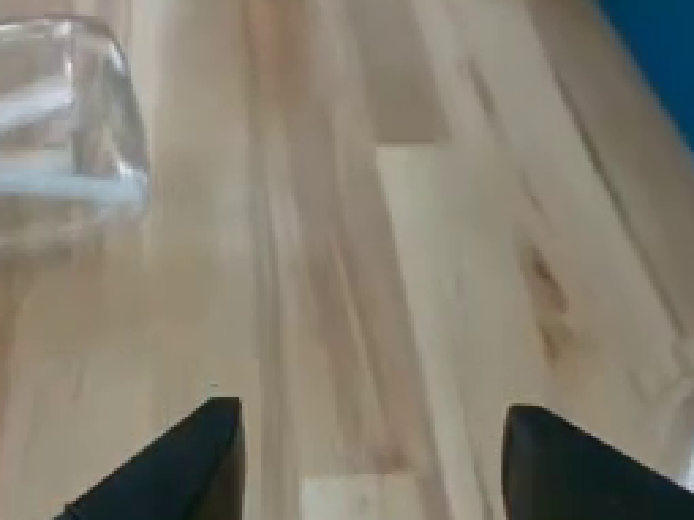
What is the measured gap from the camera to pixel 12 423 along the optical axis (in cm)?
26.4

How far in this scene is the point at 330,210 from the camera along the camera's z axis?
1.109ft

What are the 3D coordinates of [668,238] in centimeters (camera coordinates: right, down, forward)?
(12.4, -0.8, 34.6)

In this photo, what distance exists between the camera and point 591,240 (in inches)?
13.41

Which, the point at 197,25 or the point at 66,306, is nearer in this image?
the point at 66,306

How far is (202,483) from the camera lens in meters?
0.079

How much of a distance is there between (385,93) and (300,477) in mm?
189

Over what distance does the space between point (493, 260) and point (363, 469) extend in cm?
10.2

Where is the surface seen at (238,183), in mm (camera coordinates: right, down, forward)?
(-43, -29, 342)

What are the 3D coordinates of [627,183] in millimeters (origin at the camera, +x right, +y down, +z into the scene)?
(113, -31, 364)

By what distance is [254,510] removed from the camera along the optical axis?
10.01 inches

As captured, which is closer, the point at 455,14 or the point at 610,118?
the point at 610,118

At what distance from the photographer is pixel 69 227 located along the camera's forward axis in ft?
1.019

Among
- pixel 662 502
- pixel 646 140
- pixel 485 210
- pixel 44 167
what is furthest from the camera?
pixel 646 140

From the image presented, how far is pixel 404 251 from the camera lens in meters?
0.328

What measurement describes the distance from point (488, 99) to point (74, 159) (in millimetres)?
189

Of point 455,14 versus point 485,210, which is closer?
point 485,210

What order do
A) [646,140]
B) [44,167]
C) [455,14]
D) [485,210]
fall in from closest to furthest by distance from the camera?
1. [44,167]
2. [485,210]
3. [646,140]
4. [455,14]

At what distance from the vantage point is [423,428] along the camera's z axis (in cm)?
27.8

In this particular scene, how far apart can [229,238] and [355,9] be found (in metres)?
0.160

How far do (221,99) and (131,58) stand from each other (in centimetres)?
4.8

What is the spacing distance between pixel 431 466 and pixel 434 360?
0.040 m

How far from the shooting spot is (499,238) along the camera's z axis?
1.105ft
